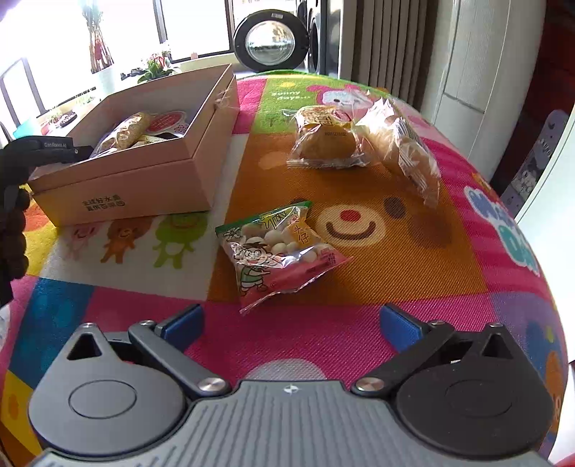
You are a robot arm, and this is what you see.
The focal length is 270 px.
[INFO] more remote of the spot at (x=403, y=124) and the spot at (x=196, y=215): spot at (x=196, y=215)
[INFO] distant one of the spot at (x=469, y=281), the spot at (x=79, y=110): spot at (x=79, y=110)
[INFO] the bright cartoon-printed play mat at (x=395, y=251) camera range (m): 0.176
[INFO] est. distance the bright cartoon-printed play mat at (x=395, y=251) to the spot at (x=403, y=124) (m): 0.092
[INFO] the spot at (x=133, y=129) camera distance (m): 0.245
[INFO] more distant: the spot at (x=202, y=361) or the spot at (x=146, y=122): spot at (x=146, y=122)
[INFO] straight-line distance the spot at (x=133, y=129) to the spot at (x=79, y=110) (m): 2.816
